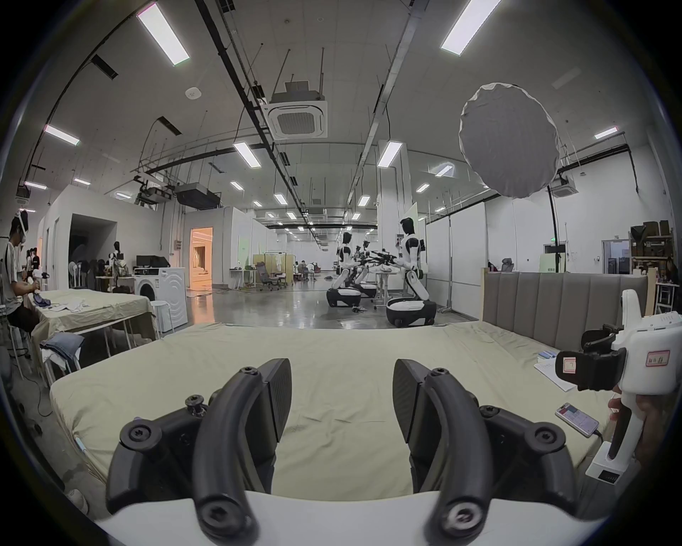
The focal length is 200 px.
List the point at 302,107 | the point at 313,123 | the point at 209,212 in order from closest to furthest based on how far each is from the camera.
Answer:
the point at 302,107 < the point at 313,123 < the point at 209,212

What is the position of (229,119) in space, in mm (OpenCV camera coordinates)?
(-2981, -4144, 3828)

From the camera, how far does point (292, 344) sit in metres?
0.924

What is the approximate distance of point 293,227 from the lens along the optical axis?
27.313 ft

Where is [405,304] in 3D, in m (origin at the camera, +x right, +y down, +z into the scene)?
(0.902, 0.427, 2.726)

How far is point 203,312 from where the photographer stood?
352.3 centimetres

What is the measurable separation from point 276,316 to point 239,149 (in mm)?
3681

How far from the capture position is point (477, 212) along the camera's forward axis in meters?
2.497

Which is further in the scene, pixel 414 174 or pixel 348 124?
pixel 414 174

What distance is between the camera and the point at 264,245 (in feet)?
26.850

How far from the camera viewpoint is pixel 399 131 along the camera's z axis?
5.362m

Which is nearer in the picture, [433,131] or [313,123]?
[313,123]

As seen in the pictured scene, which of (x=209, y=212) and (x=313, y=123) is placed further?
(x=209, y=212)

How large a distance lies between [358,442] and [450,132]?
759.4 cm

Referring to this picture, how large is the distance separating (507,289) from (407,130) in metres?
6.510

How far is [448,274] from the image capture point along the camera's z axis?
11.508 ft

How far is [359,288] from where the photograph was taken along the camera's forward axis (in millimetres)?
5209

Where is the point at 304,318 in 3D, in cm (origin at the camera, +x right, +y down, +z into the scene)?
(-64.1, 78.1, 344.7)

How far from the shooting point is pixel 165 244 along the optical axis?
5537 millimetres

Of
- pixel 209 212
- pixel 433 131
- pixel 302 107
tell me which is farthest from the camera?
pixel 209 212

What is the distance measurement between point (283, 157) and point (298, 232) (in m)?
3.227

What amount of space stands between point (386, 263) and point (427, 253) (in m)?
1.936

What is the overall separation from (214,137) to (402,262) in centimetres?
634.6
